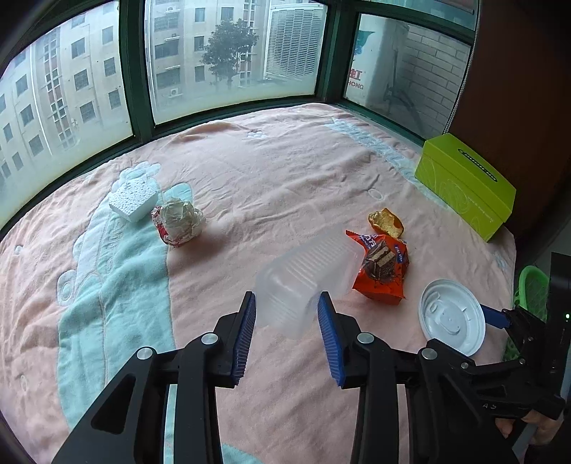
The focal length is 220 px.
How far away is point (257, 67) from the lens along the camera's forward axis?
47.3 cm

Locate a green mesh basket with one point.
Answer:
(532, 289)

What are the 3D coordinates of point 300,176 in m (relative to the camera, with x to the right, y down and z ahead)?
(0.024, -0.103, 0.329)

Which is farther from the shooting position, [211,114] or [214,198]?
[211,114]

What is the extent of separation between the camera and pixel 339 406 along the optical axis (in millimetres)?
141

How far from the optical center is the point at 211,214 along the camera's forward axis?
26.5 centimetres

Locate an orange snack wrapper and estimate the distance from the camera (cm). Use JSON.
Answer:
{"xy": [382, 268], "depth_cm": 19.7}

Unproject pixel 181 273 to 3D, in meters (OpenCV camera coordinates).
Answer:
(-0.107, 0.031, 0.208)

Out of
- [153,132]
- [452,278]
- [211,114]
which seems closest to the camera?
[452,278]

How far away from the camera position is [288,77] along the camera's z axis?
55.7 centimetres

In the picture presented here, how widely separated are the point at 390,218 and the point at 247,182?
0.205 metres

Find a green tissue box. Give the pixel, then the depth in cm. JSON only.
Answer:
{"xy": [464, 186], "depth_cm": 28.4}

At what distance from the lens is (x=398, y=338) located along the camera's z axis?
7.10 inches

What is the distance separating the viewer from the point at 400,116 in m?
0.892

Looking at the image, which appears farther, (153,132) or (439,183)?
(153,132)

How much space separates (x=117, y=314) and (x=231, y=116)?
0.526 meters

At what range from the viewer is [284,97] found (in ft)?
1.982

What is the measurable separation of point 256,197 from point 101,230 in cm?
23.7

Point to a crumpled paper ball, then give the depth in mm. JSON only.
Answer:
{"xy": [178, 221], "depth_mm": 193}

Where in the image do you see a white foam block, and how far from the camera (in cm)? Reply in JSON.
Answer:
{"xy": [133, 200], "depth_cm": 23.9}

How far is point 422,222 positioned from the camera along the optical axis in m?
0.290

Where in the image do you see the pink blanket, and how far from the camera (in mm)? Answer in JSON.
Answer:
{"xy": [268, 171], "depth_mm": 332}

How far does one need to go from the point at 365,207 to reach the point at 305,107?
463 mm
